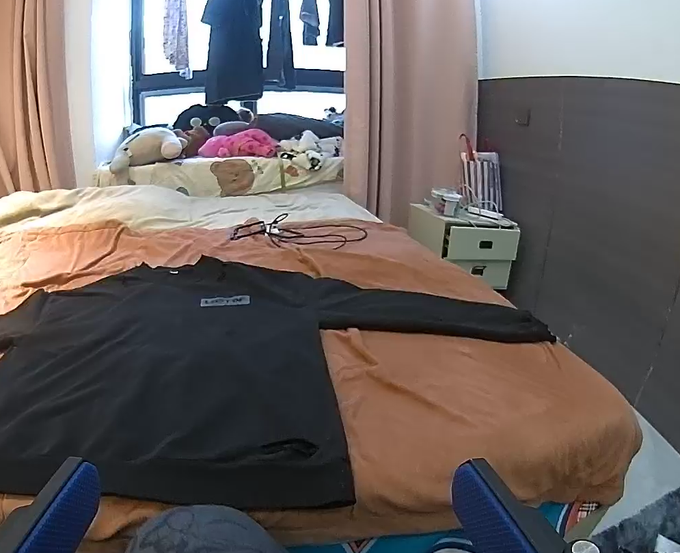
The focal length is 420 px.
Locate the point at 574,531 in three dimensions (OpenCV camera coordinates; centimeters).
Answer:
(35.8, 34.4, 47.8)

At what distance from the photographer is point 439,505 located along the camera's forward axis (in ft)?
1.209

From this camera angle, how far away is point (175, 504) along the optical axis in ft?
1.024

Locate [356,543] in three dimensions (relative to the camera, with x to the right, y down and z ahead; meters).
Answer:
(0.025, 0.268, 0.379)

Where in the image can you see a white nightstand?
[478, 240]

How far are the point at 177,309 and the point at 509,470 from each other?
0.541m

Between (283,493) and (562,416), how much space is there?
1.181ft

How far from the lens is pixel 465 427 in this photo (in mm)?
444

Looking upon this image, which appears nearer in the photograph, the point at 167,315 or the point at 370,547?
the point at 370,547

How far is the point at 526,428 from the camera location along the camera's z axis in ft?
1.476

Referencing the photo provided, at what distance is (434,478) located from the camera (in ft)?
1.244

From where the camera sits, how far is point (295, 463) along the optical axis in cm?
37.0

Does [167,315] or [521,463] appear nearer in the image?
[521,463]

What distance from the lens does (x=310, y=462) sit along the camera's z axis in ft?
1.219

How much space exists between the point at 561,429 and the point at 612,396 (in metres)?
0.138

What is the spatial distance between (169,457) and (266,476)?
3.77 inches

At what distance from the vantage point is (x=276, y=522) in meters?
0.335
